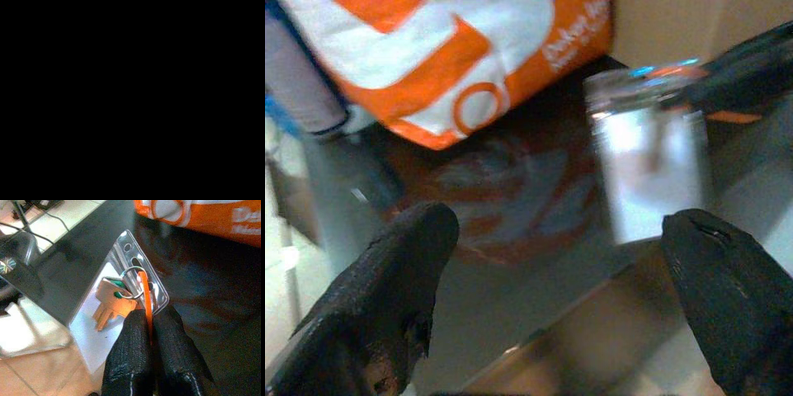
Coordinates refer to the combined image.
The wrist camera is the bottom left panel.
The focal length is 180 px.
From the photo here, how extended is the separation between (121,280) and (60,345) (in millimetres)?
804

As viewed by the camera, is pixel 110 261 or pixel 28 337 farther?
pixel 28 337

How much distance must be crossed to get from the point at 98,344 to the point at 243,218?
22.1 centimetres

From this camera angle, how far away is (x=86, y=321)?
0.14 m

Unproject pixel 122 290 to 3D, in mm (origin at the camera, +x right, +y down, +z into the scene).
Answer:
(-5, -5, 119)

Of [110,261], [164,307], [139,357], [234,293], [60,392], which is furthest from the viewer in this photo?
[60,392]

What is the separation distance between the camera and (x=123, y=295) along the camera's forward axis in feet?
0.39

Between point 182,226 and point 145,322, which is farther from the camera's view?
point 182,226

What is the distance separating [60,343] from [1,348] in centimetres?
30.7

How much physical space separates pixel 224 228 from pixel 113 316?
8.00 inches

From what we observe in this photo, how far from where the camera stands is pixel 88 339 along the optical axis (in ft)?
0.46

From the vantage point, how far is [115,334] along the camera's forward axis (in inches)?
5.09

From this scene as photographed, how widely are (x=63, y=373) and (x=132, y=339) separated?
32.47 inches

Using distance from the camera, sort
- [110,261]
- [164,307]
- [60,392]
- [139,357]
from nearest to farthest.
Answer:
[139,357] → [164,307] → [110,261] → [60,392]

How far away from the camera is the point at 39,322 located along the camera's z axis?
0.89m

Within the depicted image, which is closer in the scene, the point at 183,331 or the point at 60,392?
the point at 183,331

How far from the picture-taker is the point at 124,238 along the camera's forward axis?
0.12m

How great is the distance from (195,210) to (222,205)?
33 mm

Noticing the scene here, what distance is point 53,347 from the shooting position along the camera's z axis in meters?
0.82

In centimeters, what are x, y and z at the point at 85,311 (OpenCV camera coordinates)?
(-3.6, 1.1, 14.5)

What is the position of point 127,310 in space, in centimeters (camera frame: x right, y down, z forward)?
(-0.2, 0.9, 12.1)

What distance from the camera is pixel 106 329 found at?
5.29 inches

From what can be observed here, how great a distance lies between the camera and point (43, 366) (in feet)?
2.61
